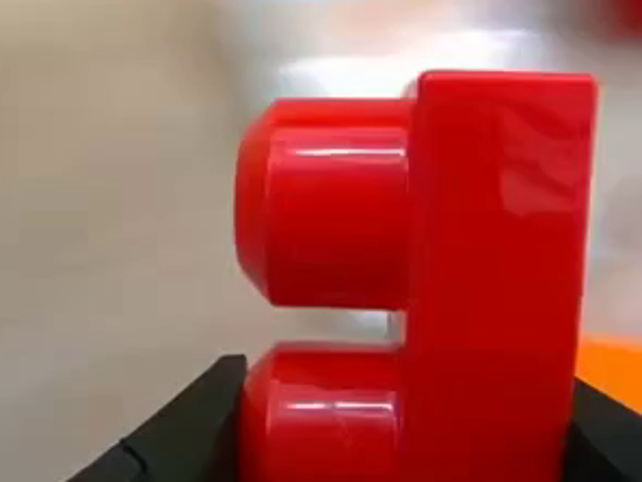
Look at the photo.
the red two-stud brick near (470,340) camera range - 3.0 inches.
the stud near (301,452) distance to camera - 3.1 inches.
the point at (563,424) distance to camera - 3.1 inches.
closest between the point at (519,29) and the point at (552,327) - The point at (552,327).
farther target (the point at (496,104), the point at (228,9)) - The point at (228,9).
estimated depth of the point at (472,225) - 2.9 inches.
